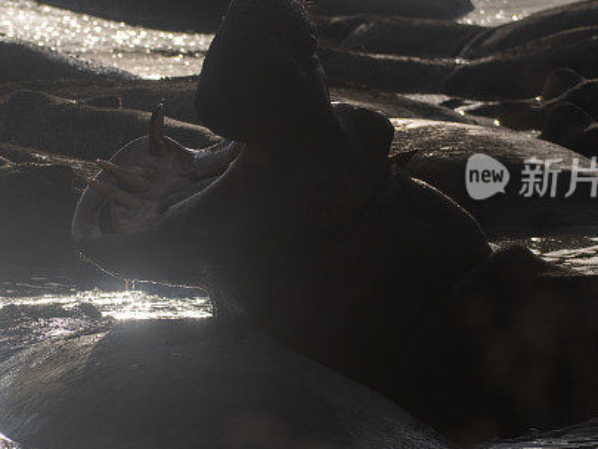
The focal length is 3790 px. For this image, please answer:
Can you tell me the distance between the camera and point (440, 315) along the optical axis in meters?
9.15

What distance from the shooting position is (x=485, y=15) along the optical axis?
29.5 m

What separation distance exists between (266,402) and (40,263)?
5.20 metres

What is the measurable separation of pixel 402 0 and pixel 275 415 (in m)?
21.1

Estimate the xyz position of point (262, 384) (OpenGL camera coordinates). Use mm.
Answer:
(-87, -378, -8959)

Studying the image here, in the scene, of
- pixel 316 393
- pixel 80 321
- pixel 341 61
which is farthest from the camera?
pixel 341 61

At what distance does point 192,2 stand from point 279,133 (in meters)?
20.5

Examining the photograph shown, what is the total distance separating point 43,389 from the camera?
9532 mm

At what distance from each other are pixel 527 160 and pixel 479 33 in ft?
32.2

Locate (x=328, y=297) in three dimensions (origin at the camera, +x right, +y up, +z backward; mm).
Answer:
(71, -177, -9195)

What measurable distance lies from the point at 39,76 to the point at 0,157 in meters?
6.36

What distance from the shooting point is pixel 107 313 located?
1225 cm

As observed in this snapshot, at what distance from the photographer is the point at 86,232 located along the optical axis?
29.7ft

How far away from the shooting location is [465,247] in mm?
9288

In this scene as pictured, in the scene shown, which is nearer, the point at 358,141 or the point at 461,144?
the point at 358,141

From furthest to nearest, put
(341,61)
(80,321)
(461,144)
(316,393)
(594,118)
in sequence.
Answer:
1. (341,61)
2. (594,118)
3. (461,144)
4. (80,321)
5. (316,393)

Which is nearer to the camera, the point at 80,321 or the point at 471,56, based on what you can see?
the point at 80,321

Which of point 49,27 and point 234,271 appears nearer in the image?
point 234,271

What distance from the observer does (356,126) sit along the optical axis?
901 cm

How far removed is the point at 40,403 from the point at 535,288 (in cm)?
126

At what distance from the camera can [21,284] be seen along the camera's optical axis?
44.1ft

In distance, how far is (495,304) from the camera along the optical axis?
9104 millimetres

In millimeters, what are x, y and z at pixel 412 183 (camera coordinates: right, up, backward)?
(277, 99, -9260)
